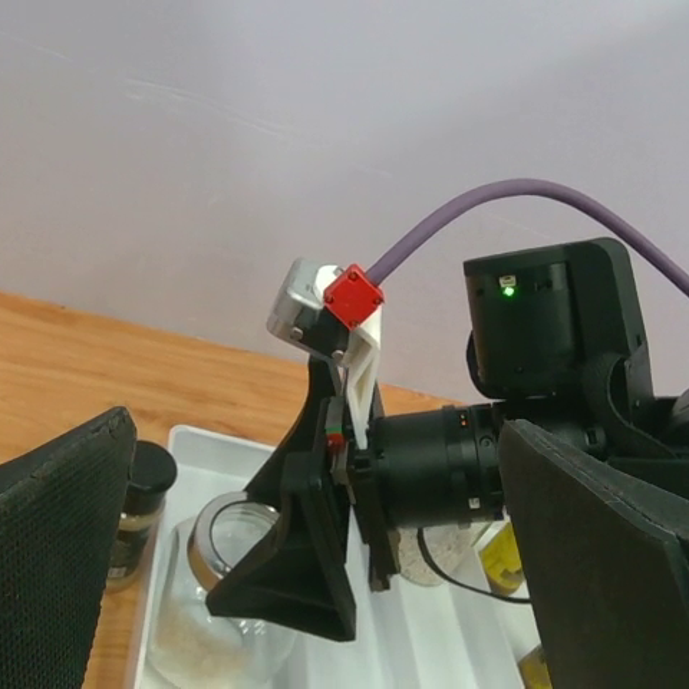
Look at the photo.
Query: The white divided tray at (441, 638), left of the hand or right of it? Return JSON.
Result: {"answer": "right"}
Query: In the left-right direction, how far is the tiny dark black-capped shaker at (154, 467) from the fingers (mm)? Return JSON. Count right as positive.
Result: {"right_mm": -101}
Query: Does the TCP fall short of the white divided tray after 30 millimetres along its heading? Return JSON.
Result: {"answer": true}
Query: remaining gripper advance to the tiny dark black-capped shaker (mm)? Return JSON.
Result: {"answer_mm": 99}
